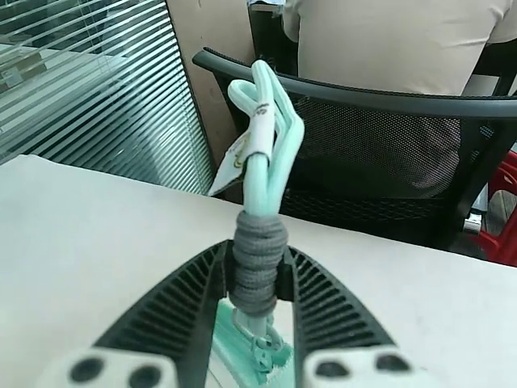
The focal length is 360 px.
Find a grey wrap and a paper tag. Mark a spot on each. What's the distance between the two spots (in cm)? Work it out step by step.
Grey wrap: pixel (261, 236), depth ≈ 12.6 cm
Paper tag: pixel (255, 141), depth ≈ 12.9 cm
Difference in the image plane ≈ 3.4 cm
Depth difference = 12.9 - 12.6 = 0.3 cm
Straight-line distance = √(difference in the image plane² + depth difference²) = √(3.4² + 0.3²) = 3.4 cm
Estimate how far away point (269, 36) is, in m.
1.466
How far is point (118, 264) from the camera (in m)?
0.515
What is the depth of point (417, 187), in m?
0.650
